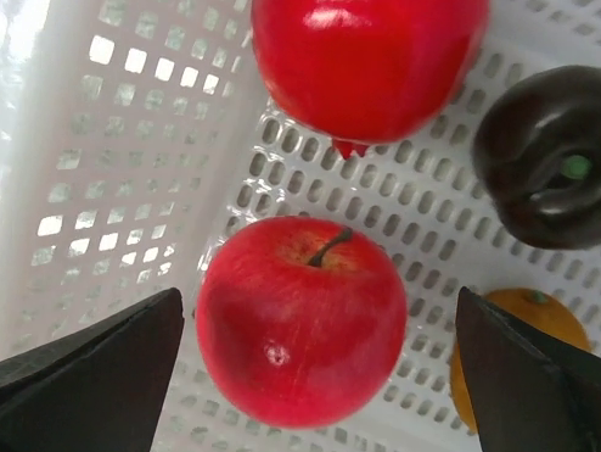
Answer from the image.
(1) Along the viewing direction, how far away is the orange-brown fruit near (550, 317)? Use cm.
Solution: 18.0cm
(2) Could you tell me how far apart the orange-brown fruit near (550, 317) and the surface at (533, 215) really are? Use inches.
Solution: 1.9in
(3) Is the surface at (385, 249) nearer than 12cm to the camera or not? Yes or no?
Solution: no
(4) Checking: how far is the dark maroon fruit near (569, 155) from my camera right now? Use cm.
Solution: 14.5cm
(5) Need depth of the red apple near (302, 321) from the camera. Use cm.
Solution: 14.7cm
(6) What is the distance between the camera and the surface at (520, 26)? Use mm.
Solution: 186mm
